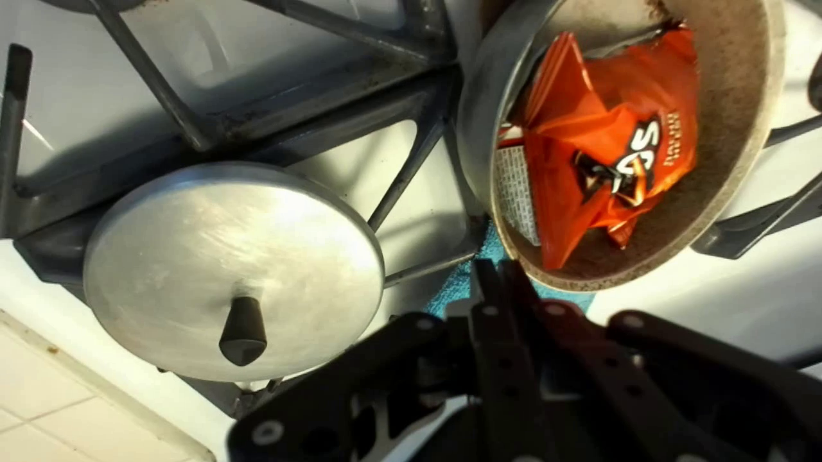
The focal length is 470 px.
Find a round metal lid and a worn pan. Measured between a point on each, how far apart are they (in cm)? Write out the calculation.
Round metal lid: pixel (192, 256), depth: about 23.5 cm
Worn pan: pixel (761, 109), depth: about 23.7 cm
Difference in the image plane: about 29.4 cm
Depth difference = 23.7 - 23.5 = 0.2 cm
Distance = sqrt(difference in the image plane^2 + depth difference^2) = sqrt(29.4^2 + 0.2^2) = 29.4 cm
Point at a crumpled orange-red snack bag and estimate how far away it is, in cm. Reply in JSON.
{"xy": [664, 83], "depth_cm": 20.6}
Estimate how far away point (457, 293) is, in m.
0.301
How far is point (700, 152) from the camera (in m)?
0.265
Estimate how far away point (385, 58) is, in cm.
23.5
